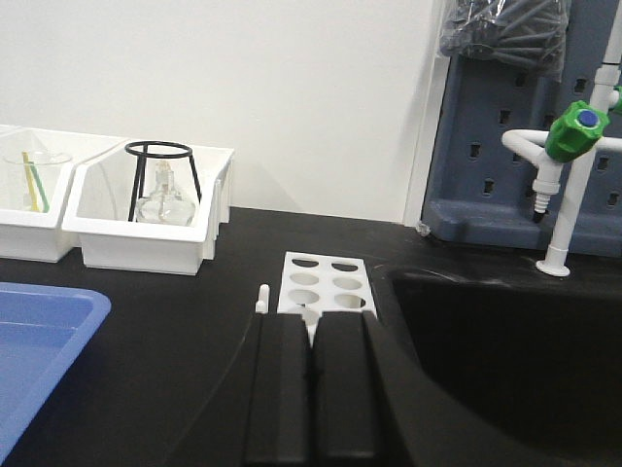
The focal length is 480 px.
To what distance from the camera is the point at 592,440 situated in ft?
2.284

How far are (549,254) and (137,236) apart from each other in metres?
0.546

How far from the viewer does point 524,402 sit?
67.8 cm

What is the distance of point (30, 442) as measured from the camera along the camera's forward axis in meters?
0.325

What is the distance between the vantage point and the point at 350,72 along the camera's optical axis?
0.751 meters

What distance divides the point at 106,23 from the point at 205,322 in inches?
20.10

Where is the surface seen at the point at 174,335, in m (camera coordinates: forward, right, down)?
(0.455, -0.128, 0.106)

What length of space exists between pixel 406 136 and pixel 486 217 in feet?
0.583

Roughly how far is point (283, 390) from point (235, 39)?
0.726m

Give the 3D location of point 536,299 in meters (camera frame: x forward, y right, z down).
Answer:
(0.634, 0.292, 0.100)

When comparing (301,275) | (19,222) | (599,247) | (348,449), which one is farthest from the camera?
(599,247)

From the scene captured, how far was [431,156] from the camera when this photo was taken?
77.8 centimetres

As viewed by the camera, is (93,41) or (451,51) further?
(93,41)

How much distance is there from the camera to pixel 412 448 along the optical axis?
0.067 m

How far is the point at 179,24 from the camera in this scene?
2.391 ft

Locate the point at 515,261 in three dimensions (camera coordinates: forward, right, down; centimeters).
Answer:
(71.0, 29.7, 5.8)

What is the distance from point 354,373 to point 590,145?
0.435 meters

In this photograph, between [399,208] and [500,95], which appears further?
[399,208]

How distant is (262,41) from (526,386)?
24.61 inches

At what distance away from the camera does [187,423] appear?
1.165 ft

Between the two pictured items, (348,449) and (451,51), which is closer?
(348,449)

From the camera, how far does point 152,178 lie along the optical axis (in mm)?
624

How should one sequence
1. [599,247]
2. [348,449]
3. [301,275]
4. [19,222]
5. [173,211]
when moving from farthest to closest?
[599,247] → [173,211] → [19,222] → [301,275] → [348,449]
